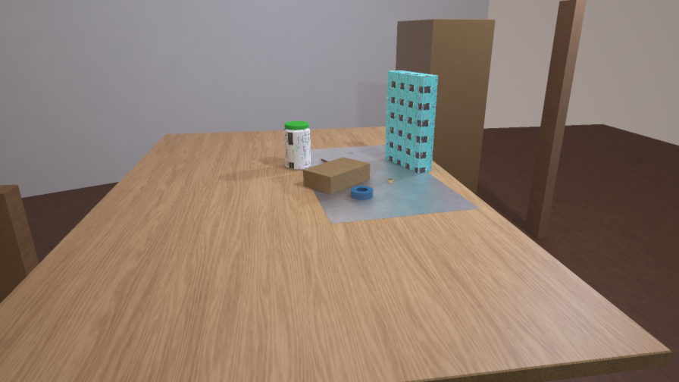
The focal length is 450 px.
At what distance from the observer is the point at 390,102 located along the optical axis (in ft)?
4.911

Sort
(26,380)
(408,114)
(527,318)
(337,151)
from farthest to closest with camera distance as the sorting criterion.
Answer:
(337,151) → (408,114) → (527,318) → (26,380)

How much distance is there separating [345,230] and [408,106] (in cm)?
56.4

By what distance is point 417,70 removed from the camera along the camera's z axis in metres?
2.686

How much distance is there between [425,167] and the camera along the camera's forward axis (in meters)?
1.425

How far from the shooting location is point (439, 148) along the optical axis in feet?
8.642

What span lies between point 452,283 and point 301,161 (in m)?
0.764

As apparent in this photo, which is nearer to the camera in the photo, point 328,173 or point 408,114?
point 328,173

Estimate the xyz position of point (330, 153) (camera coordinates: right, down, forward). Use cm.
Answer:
(-3.5, -13.9, 165.1)

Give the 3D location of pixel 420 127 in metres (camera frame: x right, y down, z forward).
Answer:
(0.250, -0.194, 1.368)

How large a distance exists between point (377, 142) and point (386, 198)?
0.648 m

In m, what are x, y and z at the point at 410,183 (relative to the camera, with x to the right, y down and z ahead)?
(0.212, -0.024, 1.332)

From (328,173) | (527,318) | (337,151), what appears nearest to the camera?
(527,318)

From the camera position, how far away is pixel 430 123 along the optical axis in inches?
54.29

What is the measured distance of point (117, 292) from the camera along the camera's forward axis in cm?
78.2

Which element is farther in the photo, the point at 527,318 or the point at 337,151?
the point at 337,151

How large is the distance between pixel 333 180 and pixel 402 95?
1.319ft

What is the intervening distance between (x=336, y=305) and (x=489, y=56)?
2.157 meters

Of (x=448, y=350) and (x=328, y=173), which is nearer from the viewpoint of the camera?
(x=448, y=350)

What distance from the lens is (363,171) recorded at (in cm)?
133.2

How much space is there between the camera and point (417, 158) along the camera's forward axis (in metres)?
1.410

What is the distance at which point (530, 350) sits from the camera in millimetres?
639

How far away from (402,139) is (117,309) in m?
0.999
